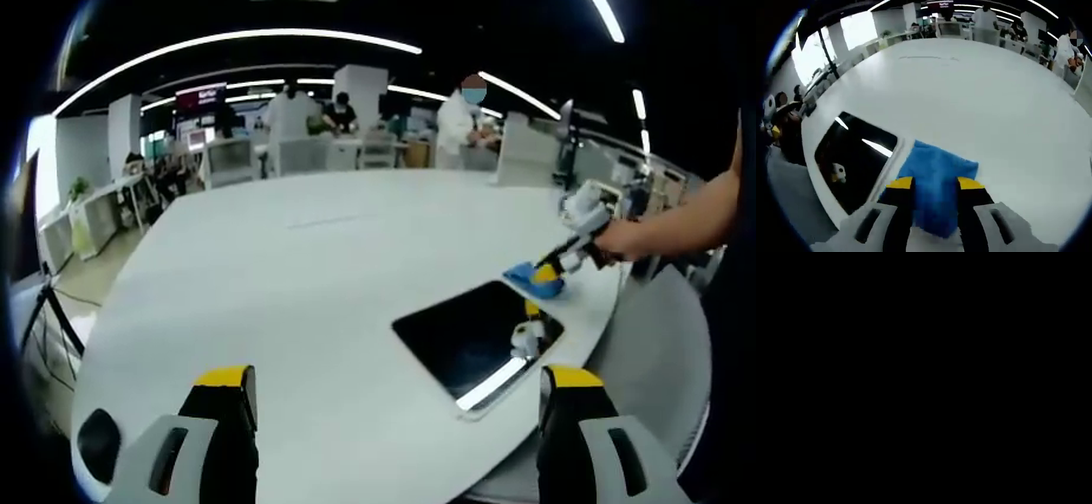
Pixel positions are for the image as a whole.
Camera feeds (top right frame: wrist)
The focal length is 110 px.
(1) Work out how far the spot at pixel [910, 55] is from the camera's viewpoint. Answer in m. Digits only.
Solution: 0.450
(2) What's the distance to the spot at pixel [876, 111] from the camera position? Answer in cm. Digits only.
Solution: 22.0
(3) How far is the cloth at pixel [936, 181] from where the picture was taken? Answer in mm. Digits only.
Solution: 111
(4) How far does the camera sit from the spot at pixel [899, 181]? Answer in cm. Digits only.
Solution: 10.5
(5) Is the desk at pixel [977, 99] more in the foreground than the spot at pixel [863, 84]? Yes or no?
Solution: Yes.
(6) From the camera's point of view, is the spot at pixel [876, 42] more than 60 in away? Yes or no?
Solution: Yes.
